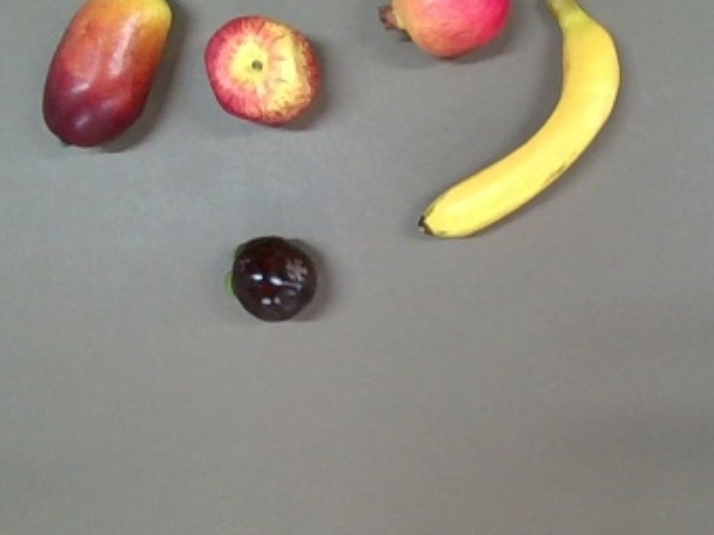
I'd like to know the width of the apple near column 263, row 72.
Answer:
approximately 75 mm
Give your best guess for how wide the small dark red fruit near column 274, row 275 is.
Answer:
approximately 58 mm
